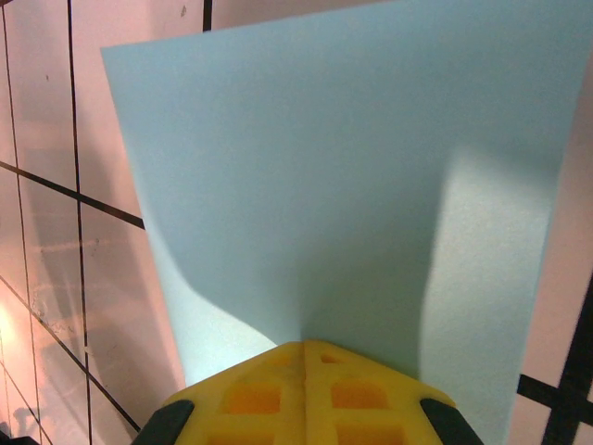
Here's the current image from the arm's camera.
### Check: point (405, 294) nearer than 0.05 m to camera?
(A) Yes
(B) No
(B)

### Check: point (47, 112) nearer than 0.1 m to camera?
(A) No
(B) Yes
(A)

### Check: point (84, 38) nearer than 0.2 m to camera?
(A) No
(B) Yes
(B)

